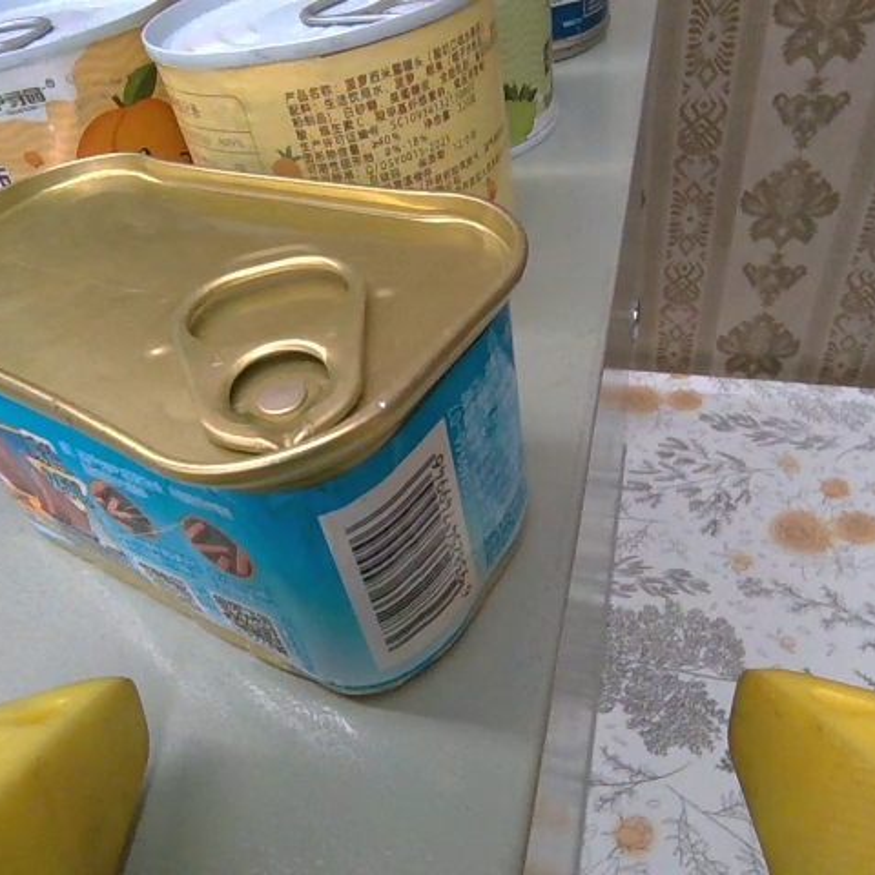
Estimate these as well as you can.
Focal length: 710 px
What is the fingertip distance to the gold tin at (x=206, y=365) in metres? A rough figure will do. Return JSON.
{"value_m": 0.05}
